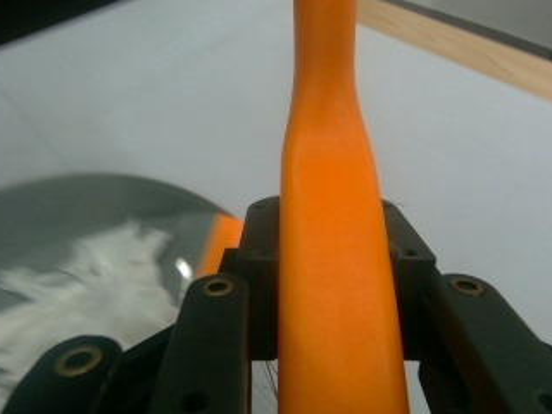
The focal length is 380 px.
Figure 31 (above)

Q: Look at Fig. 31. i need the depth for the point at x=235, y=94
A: Around 30.7 cm.
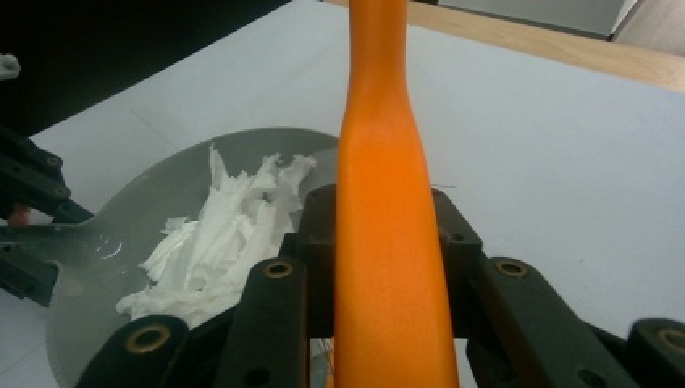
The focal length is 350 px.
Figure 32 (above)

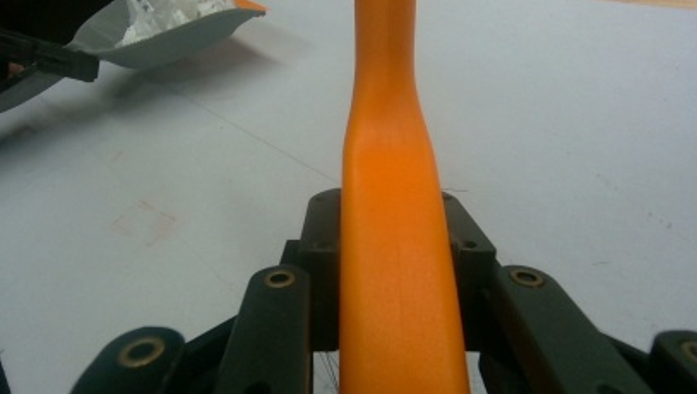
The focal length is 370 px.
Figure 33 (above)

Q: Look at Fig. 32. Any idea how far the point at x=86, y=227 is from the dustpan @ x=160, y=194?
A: Around 4.2 cm.
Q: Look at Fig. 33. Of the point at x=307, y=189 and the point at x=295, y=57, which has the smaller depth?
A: The point at x=307, y=189.
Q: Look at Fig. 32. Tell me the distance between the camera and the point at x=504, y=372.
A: Around 6.3 cm.
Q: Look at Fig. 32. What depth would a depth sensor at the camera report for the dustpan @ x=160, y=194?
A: Around 22.0 cm.
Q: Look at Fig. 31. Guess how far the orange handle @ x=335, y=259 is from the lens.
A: Around 7.5 cm.
